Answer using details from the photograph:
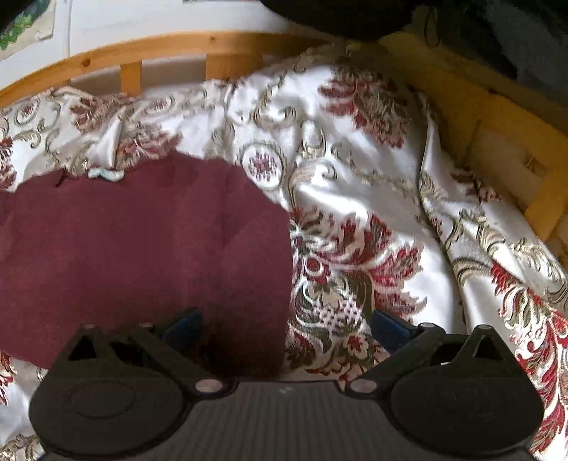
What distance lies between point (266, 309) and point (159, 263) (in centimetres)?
10.4

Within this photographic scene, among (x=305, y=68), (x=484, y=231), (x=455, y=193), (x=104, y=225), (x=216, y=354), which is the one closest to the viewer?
(x=216, y=354)

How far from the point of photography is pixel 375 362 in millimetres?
170

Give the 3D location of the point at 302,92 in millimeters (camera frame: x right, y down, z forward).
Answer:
(23, -232, 348)

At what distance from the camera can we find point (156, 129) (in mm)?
335

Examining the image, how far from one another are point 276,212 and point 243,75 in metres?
0.427

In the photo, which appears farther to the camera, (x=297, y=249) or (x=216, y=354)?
(x=297, y=249)

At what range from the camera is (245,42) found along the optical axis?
423 mm

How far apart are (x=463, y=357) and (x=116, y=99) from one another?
634 millimetres

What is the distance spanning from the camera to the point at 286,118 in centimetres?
34.0

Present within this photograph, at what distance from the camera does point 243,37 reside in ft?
1.362

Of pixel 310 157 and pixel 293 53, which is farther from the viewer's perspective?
pixel 293 53

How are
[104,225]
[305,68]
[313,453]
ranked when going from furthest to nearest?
[305,68], [104,225], [313,453]

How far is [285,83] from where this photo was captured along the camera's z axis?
374 millimetres

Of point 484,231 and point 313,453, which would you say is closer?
point 313,453

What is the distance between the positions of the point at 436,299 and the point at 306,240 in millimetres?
130

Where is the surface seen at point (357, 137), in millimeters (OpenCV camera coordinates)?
(93, -145, 319)

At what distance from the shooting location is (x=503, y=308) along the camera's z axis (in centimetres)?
12.9

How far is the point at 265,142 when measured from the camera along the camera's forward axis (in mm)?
334

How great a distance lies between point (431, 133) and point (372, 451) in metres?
0.376

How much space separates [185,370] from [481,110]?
0.443m

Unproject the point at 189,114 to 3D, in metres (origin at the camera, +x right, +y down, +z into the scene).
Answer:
(-0.165, -0.223, 0.382)

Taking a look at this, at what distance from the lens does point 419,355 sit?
6.9cm
